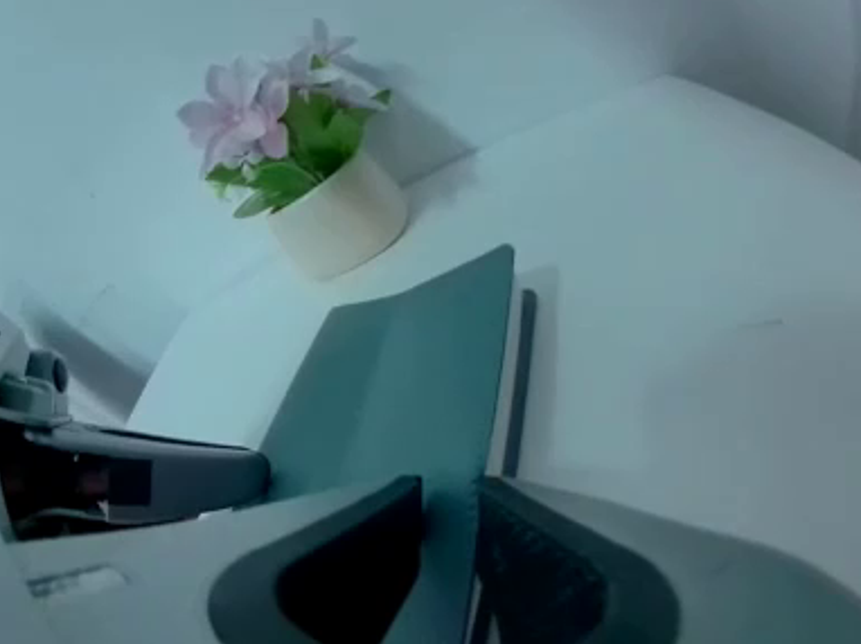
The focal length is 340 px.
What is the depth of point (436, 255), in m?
0.252
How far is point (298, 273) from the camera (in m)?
0.367
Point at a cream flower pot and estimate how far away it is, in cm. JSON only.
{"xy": [345, 219], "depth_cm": 27.5}
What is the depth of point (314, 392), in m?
0.184
